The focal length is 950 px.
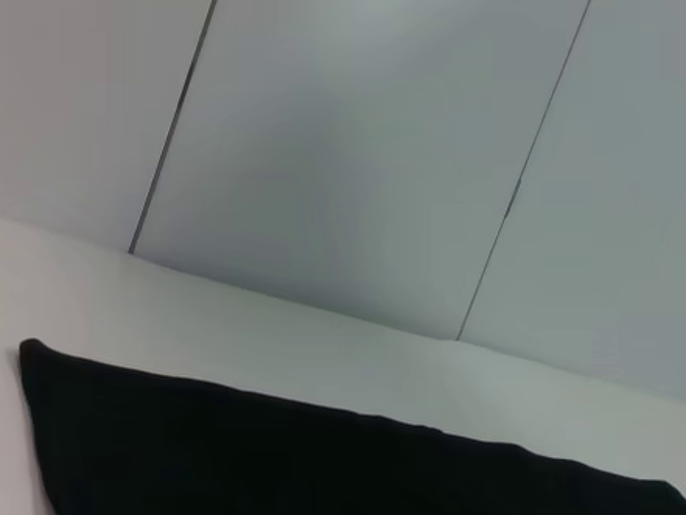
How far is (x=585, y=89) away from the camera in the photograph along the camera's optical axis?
1039 mm

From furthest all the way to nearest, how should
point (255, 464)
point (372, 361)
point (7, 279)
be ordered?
point (372, 361) → point (7, 279) → point (255, 464)

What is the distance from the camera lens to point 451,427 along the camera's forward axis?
74.3cm

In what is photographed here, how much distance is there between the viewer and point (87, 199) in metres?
0.908

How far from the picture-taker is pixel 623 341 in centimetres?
114.7

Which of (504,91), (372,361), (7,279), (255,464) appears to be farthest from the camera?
(504,91)

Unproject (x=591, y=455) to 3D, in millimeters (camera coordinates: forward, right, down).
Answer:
(806, 213, 169)

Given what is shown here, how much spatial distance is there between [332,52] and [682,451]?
529mm

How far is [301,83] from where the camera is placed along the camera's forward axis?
3.089 feet

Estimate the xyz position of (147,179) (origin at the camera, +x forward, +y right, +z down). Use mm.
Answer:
(921, -188, -75)

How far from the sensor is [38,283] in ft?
2.419

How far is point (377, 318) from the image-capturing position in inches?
40.71

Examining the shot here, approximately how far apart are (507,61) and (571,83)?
8.3 cm

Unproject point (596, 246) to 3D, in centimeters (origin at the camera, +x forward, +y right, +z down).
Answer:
(109.9, 29.7, -1.3)

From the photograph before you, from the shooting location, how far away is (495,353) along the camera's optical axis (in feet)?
3.544

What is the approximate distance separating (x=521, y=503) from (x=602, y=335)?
0.558 meters

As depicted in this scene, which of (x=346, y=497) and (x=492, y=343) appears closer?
(x=346, y=497)

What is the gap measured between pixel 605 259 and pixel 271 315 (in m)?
0.434

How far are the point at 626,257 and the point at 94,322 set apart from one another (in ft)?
2.193

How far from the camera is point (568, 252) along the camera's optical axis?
1090 mm

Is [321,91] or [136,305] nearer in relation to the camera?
[136,305]

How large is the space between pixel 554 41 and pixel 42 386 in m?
0.688

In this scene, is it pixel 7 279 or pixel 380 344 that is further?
pixel 380 344
